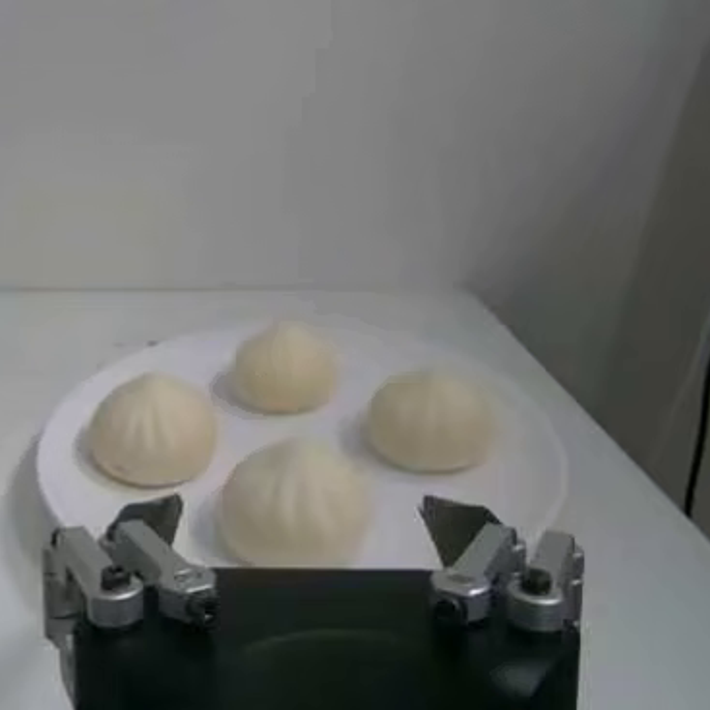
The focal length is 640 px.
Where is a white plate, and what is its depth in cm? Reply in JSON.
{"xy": [519, 482], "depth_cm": 36.1}
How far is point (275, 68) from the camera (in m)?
0.599
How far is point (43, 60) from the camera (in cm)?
59.7
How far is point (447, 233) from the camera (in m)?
0.669
